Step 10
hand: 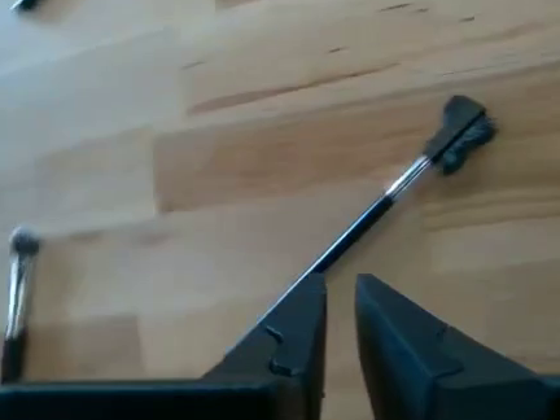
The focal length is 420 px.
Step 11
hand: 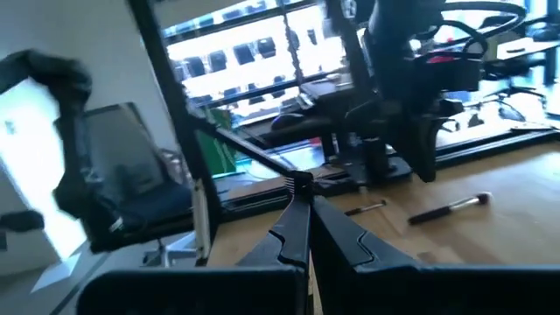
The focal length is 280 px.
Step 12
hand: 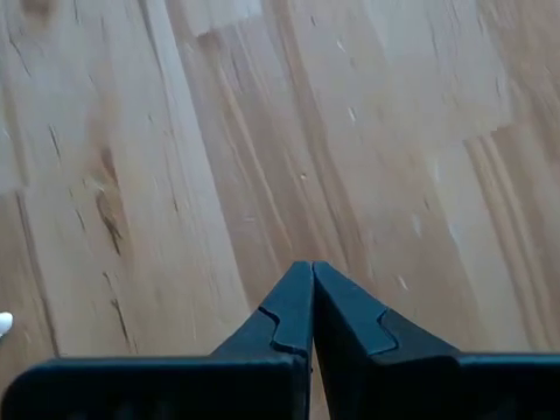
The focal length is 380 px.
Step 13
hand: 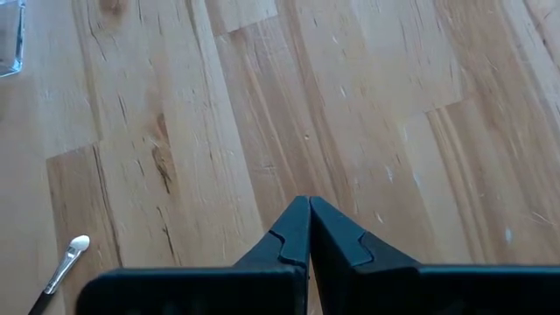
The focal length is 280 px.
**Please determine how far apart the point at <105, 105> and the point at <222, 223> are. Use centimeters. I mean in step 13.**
11.4 centimeters.

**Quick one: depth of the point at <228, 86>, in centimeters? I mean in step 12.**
17.5 centimeters.

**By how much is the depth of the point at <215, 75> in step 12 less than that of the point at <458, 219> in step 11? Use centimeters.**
25.4 centimeters.

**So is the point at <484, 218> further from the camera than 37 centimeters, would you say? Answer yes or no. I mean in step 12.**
No.

